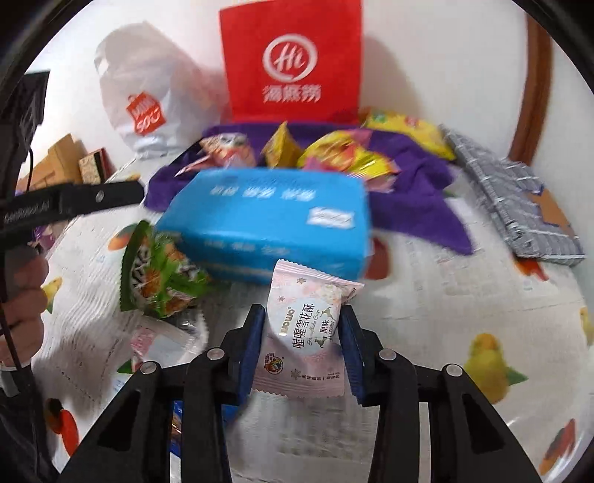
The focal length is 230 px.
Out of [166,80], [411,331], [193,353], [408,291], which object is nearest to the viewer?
[193,353]

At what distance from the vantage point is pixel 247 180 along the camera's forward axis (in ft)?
0.551

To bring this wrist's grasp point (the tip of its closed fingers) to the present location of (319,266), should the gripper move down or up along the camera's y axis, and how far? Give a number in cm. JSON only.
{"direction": "up", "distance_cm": 2.8}

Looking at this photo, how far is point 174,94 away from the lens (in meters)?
0.276

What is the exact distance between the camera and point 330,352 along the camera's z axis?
0.327 ft

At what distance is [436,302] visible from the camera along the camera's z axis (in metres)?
0.161

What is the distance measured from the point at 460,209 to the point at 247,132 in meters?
0.352

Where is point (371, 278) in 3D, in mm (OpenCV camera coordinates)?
(57, 21, 180)

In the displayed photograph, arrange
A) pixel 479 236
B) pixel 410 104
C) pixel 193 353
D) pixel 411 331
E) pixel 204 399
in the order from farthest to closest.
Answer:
1. pixel 410 104
2. pixel 479 236
3. pixel 411 331
4. pixel 193 353
5. pixel 204 399

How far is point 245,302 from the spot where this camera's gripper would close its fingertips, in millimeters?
58

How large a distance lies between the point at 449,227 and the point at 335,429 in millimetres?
203

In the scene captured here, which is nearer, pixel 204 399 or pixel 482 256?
pixel 204 399

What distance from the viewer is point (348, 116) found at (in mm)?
321

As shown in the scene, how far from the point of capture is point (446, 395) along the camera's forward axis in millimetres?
53

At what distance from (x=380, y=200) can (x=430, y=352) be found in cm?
13.7

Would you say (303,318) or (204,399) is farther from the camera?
(303,318)

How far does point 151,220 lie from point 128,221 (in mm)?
45

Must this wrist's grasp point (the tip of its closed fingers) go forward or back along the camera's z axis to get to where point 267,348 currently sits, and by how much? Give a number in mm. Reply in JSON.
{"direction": "back", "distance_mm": 28}

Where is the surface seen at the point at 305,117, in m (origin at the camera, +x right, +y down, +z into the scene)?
(0.007, -0.226, 0.335)

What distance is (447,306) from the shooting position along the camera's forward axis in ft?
0.516

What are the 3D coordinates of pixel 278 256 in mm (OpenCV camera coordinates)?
(-14, 2, 142)

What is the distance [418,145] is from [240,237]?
288mm

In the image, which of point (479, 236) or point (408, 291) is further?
point (479, 236)

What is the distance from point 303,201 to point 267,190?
0.093 ft

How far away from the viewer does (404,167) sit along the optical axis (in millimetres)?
256

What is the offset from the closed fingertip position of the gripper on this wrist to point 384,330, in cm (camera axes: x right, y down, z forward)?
(5.8, 1.9, 2.0)

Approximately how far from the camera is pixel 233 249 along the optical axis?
0.143m
